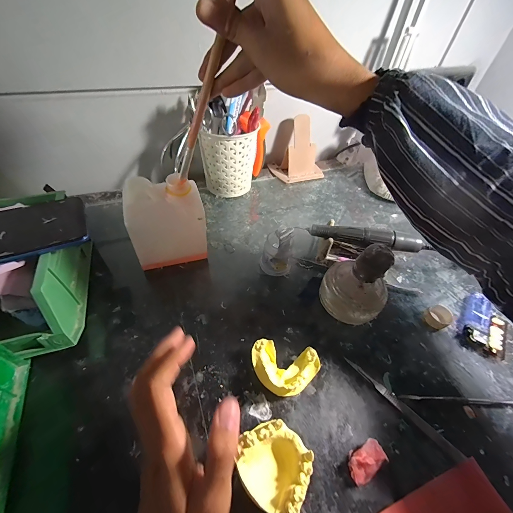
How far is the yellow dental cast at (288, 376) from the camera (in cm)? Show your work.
Endpoints: (252, 365), (321, 365)
Real size ≈ 7.1 cm
Size in pixels = 321 - 252 = 69 px
Focal length ≈ 260 px
Depth = focal length * real size / size in pixels = 260 * 7.1 / 69 = 26.8 cm
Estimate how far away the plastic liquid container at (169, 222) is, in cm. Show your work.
Endpoints: (172, 173), (172, 265)
Real size ≈ 11.4 cm
Size in pixels = 265 - 173 = 92 px
Depth = focal length * real size / size in pixels = 260 * 11.4 / 92 = 32.2 cm
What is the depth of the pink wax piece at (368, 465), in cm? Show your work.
Endpoints: (350, 474), (383, 449)
Real size ≈ 3.7 cm
Size in pixels = sqrt((383 - 350)^2 + (474 - 449)^2) = 41 px
Depth = focal length * real size / size in pixels = 260 * 3.7 / 41 = 23.5 cm
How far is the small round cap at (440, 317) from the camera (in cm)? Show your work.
Endpoints: (423, 317), (453, 317)
Real size ≈ 3.8 cm
Size in pixels = 453 - 423 = 30 px
Depth = focal length * real size / size in pixels = 260 * 3.8 / 30 = 32.9 cm
